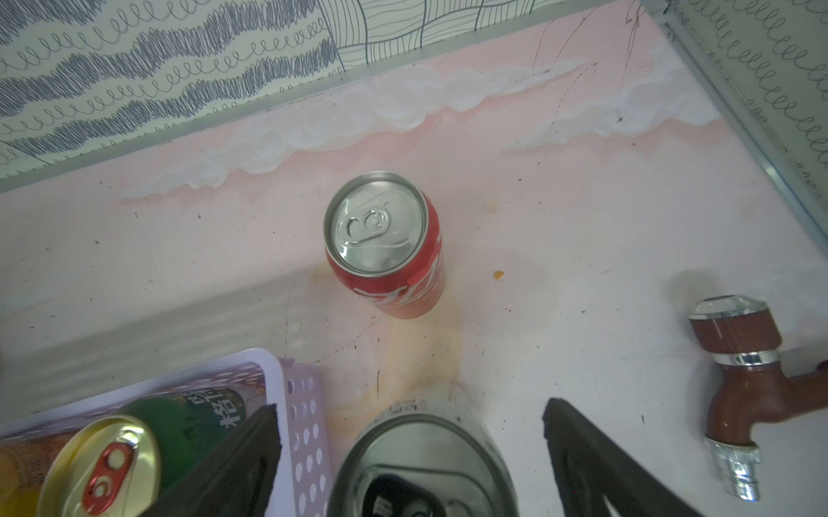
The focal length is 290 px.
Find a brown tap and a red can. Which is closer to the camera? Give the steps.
Brown tap: at (734, 327), depth ≈ 18.0 cm
Red can: at (384, 239), depth ≈ 14.5 cm
Comparison: 14.5 < 18.0
Closer: red can
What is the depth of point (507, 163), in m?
0.275
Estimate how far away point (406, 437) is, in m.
0.089
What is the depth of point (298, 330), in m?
0.253
